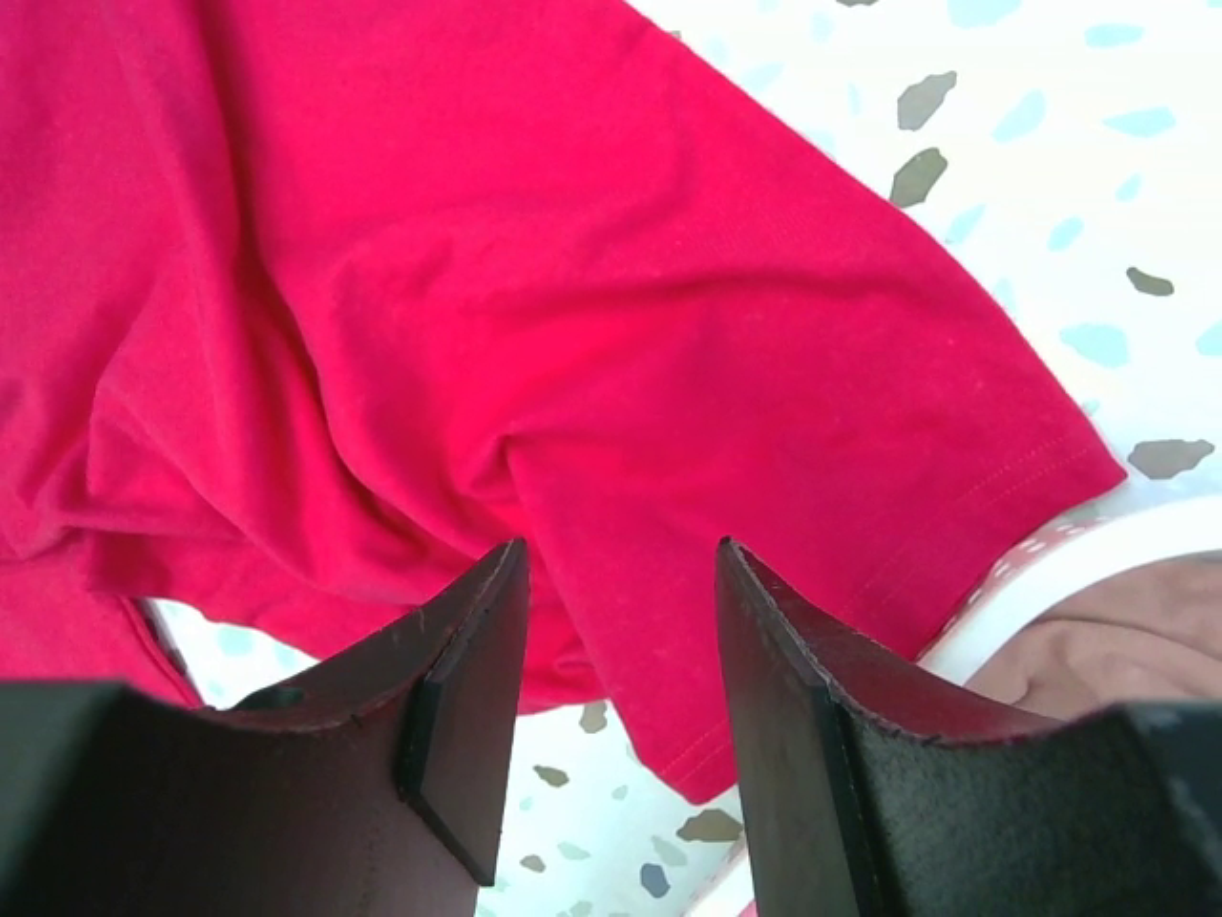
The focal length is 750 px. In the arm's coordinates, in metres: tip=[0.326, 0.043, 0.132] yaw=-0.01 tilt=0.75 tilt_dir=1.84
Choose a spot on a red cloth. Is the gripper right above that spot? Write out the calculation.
Red cloth: pixel (388, 287)
Where the gripper would land: (704, 470)
Offset right in the image: about -0.114 m
Offset up in the image: about 0.062 m
Image right, in the arm's axes = (cos(yaw), sin(yaw)) = (cos(-0.01), sin(-0.01)) = (1.000, -0.010)
Image up, in the arm's axes = (-sin(yaw), cos(yaw)) = (0.010, 1.000)
Move = offset right * image right + offset up * image up = -0.114 * (1.000, -0.010) + 0.062 * (0.010, 1.000) = (-0.113, 0.063) m
Target = tip + move = (0.326, 0.043) + (-0.113, 0.063) = (0.213, 0.106) m
Length of the move = sqrt((-0.113)^2 + 0.063^2) = 0.129 m
Lined up (within 0.02 m)? 0.129 >= 0.02, so no
